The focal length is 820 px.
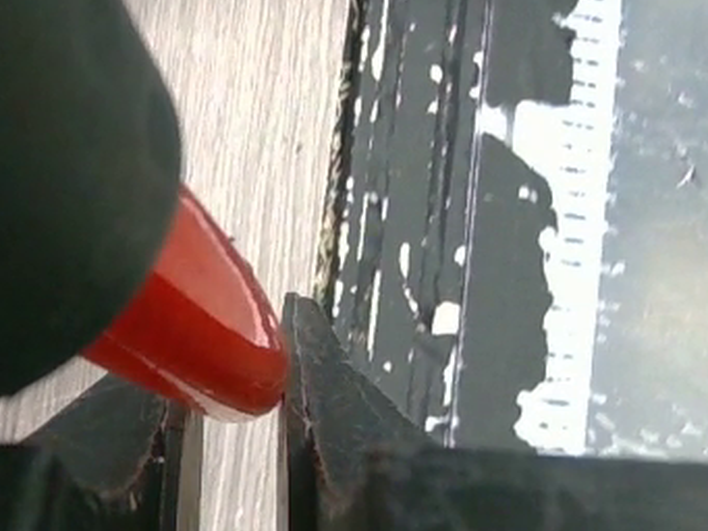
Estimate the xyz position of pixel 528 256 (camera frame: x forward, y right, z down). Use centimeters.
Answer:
(39.7, 8.0, -0.5)

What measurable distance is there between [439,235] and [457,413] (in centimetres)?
8.2

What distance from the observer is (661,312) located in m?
0.415

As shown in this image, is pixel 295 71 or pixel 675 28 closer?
pixel 295 71

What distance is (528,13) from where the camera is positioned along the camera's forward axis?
400 millimetres

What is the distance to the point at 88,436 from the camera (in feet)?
0.263

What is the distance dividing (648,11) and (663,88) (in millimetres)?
39

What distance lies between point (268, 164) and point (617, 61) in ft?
0.596

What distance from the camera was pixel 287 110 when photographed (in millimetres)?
368

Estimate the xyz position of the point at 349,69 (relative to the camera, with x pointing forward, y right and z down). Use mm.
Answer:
(377, -3, -91)

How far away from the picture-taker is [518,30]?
0.398 m

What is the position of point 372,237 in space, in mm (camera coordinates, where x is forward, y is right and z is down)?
(380, 8, -13)

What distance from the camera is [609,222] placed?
409mm

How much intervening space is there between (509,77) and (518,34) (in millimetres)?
22

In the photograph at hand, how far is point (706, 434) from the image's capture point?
42.0cm

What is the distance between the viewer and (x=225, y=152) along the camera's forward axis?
360 mm

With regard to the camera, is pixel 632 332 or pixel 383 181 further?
pixel 632 332

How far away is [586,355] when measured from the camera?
0.404m

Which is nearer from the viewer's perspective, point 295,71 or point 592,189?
point 295,71

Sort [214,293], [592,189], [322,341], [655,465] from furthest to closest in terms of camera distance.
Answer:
[592,189] > [322,341] > [214,293] > [655,465]

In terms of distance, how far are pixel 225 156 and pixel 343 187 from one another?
0.184 ft

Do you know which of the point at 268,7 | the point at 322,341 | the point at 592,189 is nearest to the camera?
the point at 322,341

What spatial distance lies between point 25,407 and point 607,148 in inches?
11.64
